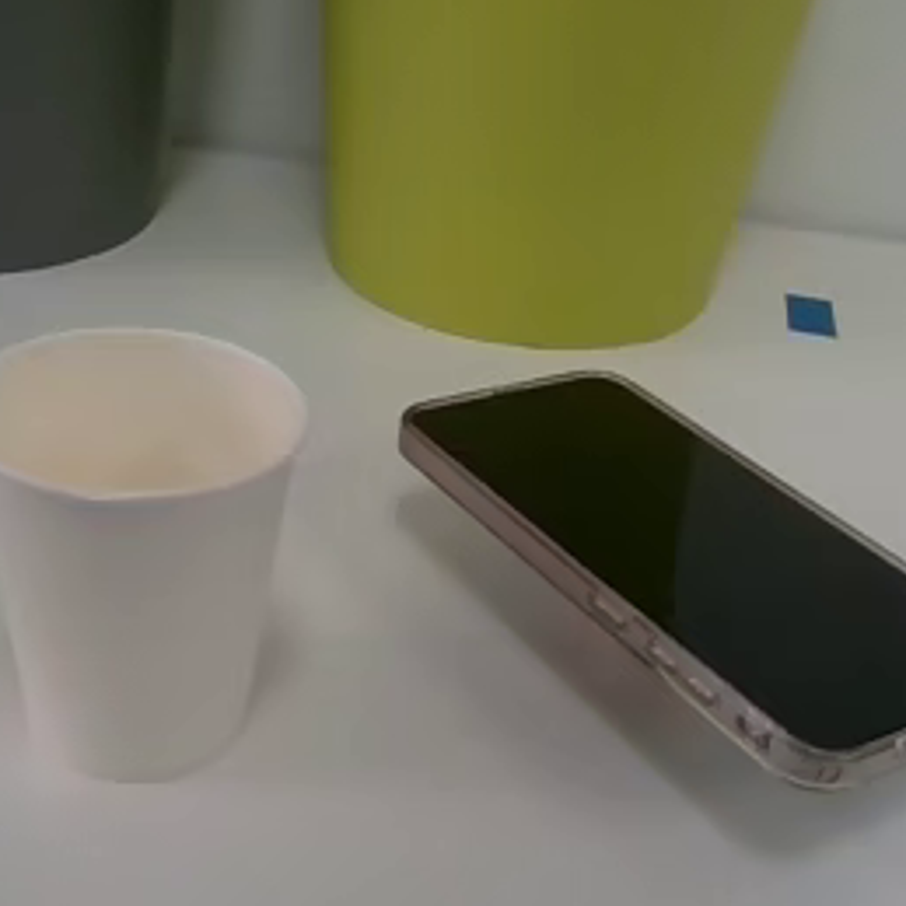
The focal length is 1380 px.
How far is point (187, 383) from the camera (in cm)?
30.9
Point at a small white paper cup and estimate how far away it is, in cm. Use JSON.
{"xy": [131, 526], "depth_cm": 25.7}
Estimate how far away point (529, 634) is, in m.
0.366
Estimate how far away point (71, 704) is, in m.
0.297
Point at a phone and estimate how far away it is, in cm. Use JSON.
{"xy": [802, 641], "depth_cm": 31.0}
